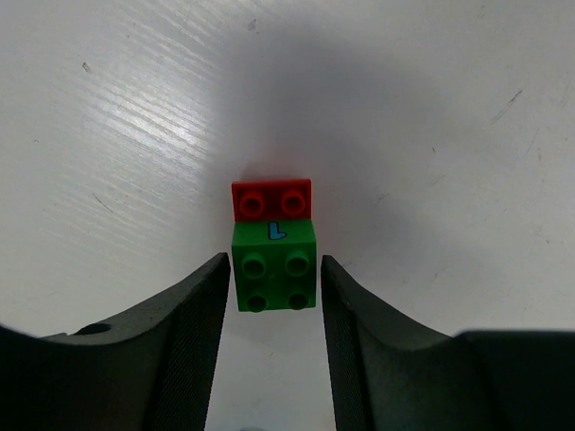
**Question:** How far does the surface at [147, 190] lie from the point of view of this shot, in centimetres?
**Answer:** The surface at [147, 190] sits about 16.3 centimetres away.

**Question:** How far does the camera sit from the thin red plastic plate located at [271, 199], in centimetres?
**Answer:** 14.8 centimetres from the camera.

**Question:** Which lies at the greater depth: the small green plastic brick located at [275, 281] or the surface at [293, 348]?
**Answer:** The surface at [293, 348], it's more distant.

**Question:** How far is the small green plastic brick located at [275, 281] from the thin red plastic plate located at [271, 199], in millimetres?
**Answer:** About 32 millimetres apart.

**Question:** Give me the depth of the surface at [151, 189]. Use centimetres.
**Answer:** Looks like 16.3 centimetres.

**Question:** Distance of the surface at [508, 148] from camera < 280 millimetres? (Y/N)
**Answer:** Y.

